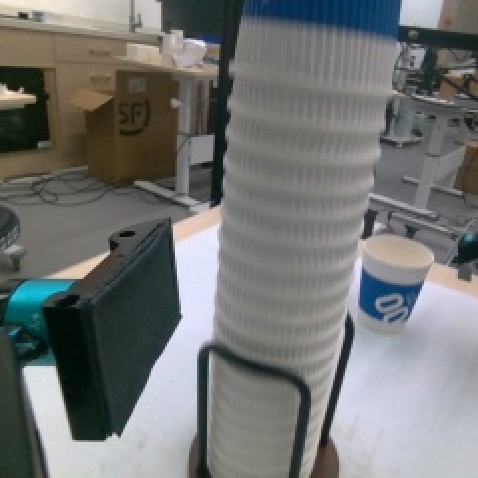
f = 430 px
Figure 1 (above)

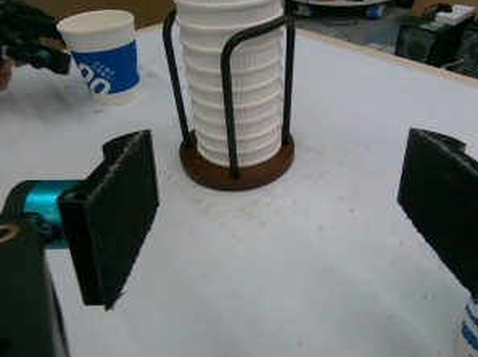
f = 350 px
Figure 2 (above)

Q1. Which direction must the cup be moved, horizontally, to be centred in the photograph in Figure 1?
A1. Left.

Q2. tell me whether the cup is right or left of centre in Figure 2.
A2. Left.

